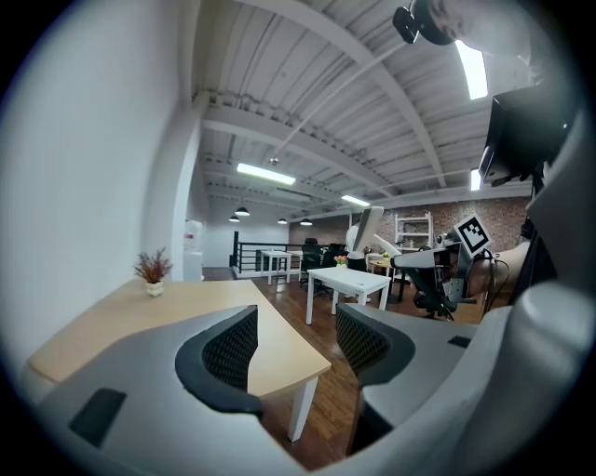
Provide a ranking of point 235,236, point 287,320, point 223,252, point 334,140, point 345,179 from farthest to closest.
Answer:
1. point 223,252
2. point 235,236
3. point 345,179
4. point 334,140
5. point 287,320

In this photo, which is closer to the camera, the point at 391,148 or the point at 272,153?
the point at 391,148

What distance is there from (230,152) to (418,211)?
217.12 inches

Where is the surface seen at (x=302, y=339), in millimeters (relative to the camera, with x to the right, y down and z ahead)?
(17, 400, 473)

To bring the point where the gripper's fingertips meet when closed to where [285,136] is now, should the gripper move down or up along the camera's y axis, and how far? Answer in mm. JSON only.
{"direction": "up", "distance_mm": 1599}

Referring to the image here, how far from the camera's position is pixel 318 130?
2014 millimetres

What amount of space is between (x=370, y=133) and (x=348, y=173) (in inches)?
38.60

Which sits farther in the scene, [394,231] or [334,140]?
[394,231]

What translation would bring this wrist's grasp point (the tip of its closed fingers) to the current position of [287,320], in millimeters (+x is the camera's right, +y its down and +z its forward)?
(-160, 1169, 1767)

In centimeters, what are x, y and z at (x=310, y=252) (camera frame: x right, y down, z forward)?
(33.1, 39.8, 358.3)

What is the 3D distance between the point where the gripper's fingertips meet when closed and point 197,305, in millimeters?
825

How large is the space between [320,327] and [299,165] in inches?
133.51

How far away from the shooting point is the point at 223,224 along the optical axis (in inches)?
216.73

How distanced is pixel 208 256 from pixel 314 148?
219.28 inches

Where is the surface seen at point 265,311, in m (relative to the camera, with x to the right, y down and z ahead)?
(-0.166, 0.393, 0.675)

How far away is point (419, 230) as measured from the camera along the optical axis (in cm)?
350.8

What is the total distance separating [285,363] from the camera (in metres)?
0.347

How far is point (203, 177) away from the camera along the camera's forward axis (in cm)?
374.5

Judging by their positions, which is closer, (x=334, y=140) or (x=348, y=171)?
(x=334, y=140)

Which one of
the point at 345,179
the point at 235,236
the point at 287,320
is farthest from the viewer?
the point at 235,236

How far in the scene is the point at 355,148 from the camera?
237.5cm

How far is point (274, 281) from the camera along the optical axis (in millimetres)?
3733

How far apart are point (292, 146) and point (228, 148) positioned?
59.26 inches

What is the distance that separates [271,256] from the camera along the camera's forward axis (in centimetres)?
327.2

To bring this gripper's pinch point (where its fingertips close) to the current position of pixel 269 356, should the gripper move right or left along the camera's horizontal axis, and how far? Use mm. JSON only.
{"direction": "left", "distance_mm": 100}

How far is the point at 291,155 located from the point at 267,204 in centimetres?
344.1

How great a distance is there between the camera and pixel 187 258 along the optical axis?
1.698 meters
